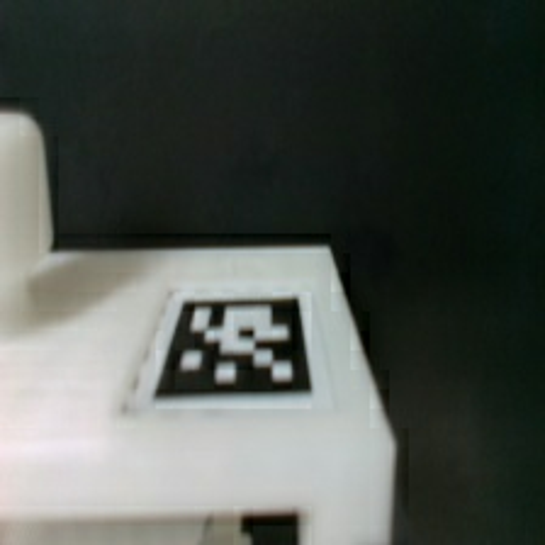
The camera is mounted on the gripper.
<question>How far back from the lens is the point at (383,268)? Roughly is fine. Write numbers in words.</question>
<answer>nine centimetres</answer>
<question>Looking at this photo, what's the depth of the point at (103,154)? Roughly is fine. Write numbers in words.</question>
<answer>eight centimetres</answer>
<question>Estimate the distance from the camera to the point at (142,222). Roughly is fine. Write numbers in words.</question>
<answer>nine centimetres</answer>
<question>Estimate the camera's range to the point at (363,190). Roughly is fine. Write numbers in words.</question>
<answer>eight centimetres</answer>
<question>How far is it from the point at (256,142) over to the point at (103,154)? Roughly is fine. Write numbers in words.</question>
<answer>three centimetres</answer>
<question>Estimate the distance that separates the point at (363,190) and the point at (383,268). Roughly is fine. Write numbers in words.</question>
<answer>one centimetre</answer>
